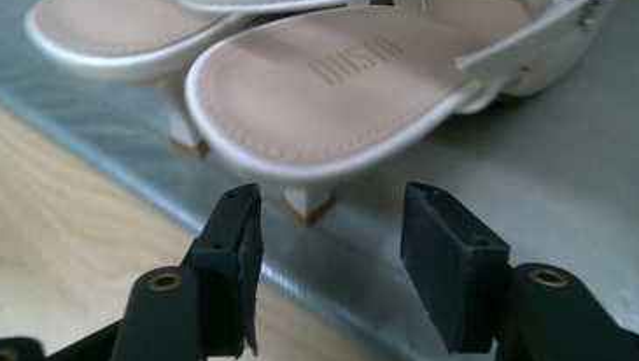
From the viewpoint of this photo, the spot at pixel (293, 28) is 10.6 centimetres away.
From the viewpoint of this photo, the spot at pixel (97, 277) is 13.9 centimetres away.
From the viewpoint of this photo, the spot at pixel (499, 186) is 14.8 centimetres away.
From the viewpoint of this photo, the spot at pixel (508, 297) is 7.1 centimetres away.
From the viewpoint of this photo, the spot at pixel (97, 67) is 9.2 centimetres away.
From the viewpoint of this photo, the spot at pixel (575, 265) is 13.4 centimetres away.
